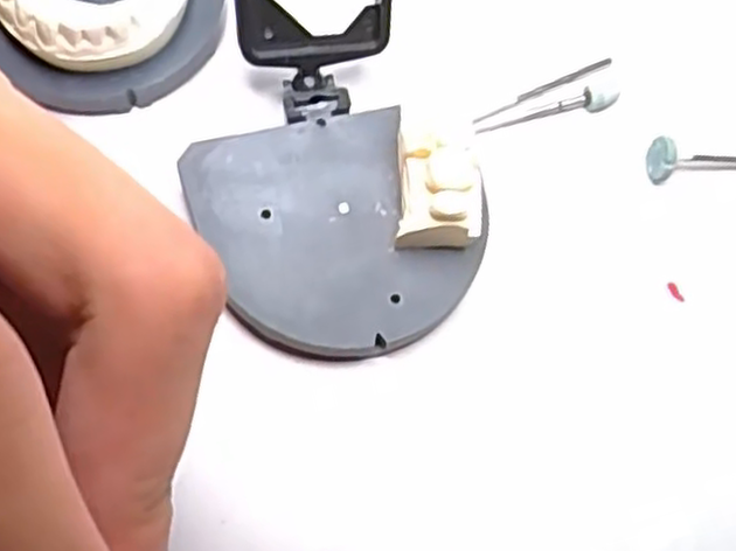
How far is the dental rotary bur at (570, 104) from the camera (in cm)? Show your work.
Opposite edges: (475, 127), (619, 92)
True size ≈ 3.9 cm
Apparent size = sqrt((619 - 475)^2 + (127 - 92)^2) = 148 px
Focal length ≈ 830 px
Distance from the camera = focal length * true size / apparent size = 830 * 3.9 / 148 = 21.9 cm
